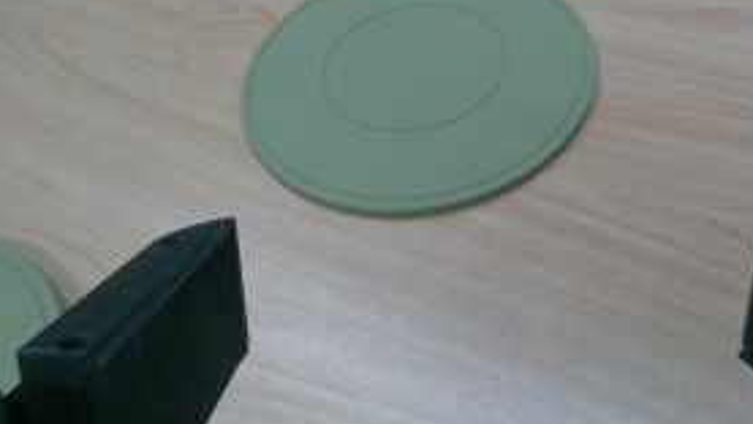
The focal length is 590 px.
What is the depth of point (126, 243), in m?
0.233
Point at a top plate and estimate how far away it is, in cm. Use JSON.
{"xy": [419, 77], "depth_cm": 26.6}
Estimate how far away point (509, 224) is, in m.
0.220
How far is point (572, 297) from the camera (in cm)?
20.1
